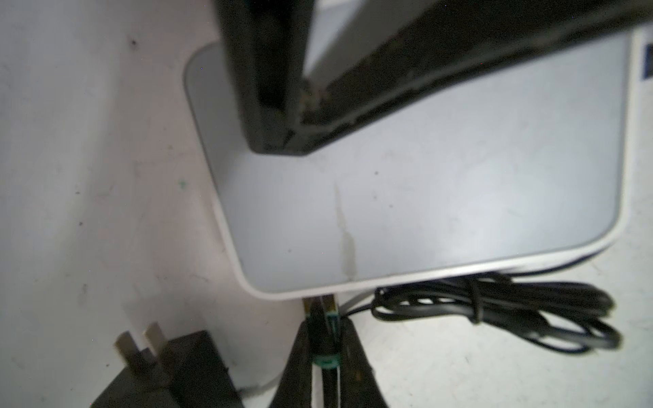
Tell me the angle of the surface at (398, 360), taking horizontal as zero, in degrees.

0

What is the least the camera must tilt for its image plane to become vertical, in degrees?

74

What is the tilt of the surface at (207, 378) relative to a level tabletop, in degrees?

89

